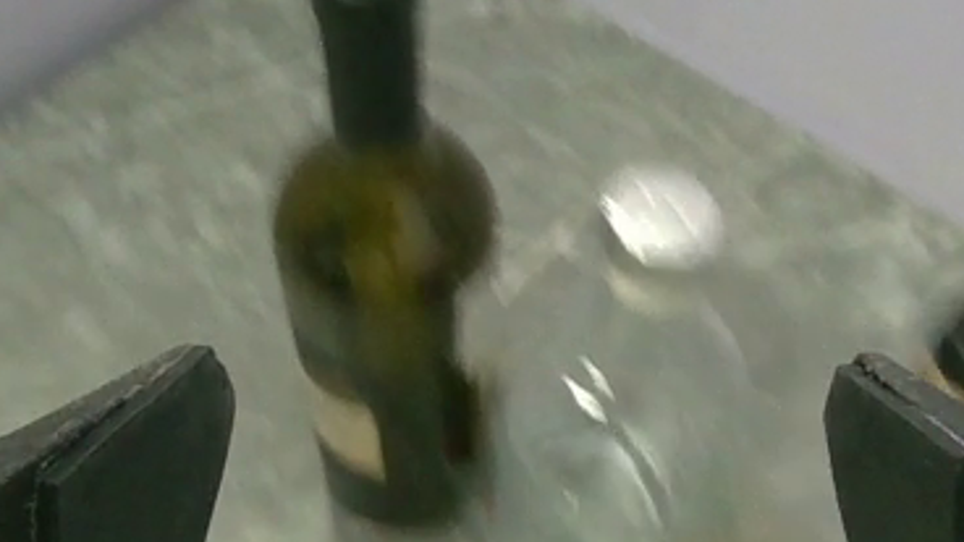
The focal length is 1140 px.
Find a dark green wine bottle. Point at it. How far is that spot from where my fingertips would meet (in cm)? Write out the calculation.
Where the fingertips would meet: at (526, 381), depth ≈ 14.9 cm
Dark green wine bottle: at (383, 216), depth ≈ 34.8 cm
Ahead = object depth - fingertip depth = 34.8 - 14.9 = 19.9 cm
Right of the fingertips ≈ -5.1 cm
Down from the fingertips ≈ -2.5 cm
Distance = sqrt(ahead^2 + right^2 + down^2) = sqrt(19.9^2 + (-5.1)^2 + (-2.5)^2) = 20.7 cm
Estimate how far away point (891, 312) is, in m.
0.589
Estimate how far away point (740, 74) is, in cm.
66.8
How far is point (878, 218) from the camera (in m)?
0.626
